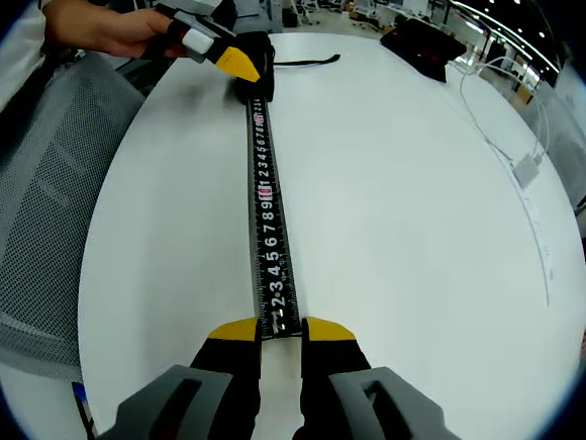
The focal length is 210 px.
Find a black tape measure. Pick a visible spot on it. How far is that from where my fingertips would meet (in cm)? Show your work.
Where the fingertips would meet: pixel (288, 310), depth ≈ 12.5 cm
Black tape measure: pixel (278, 314), depth ≈ 11.0 cm
Ahead = object depth - fingertip depth = 11.0 - 12.5 = -1.5 cm
Right of the fingertips ≈ -0.6 cm
Down from the fingertips ≈ -0.6 cm
Distance = √(ahead² + right² + down²) = √((-1.5)² + (-0.6)² + (-0.6)²) = 1.7 cm
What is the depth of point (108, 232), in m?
0.16
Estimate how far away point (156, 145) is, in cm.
21.3
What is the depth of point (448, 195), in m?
0.17
